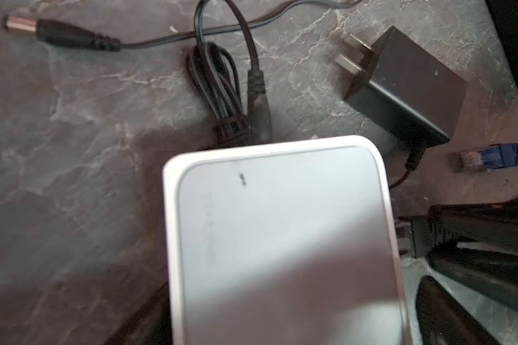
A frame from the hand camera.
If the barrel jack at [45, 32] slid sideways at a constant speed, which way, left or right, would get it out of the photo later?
right
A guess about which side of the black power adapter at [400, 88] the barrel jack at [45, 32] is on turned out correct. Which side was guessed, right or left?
left
